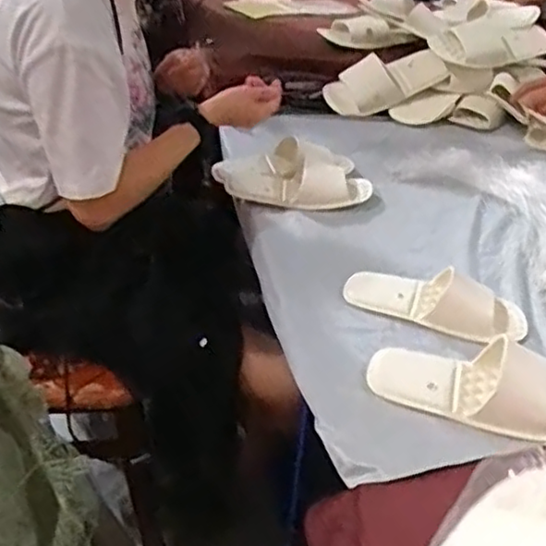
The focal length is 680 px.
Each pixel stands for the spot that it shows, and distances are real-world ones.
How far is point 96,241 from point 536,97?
0.924 meters

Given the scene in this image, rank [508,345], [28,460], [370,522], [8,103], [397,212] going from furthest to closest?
[397,212] > [8,103] > [28,460] > [508,345] > [370,522]

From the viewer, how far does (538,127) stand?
1375 millimetres

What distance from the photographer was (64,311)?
117.5cm

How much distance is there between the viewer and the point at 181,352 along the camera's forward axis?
1.261 meters

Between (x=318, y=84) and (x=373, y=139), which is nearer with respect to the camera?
(x=373, y=139)

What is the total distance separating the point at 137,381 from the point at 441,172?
2.191 ft

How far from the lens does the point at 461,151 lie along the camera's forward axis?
1.247m

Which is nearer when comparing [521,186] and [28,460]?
[28,460]

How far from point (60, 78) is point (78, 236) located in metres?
0.401

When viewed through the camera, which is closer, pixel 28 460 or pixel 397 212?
pixel 28 460

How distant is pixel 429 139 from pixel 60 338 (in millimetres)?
799

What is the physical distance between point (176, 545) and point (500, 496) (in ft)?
3.866

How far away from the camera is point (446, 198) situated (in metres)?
1.157

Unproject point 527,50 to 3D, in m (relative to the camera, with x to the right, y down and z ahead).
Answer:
(0.579, -0.506, 1.490)

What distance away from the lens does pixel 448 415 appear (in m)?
0.715

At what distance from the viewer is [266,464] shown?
4.780 ft

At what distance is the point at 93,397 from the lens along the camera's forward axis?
43.32 inches

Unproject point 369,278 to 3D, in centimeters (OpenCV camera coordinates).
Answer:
(13.2, 0.7, 92.7)

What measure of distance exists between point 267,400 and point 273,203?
33.2 cm

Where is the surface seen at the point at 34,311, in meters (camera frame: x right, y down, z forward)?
(-0.391, 0.063, 1.170)

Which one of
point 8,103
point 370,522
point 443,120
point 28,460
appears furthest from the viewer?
point 443,120

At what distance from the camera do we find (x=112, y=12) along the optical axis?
94.9cm
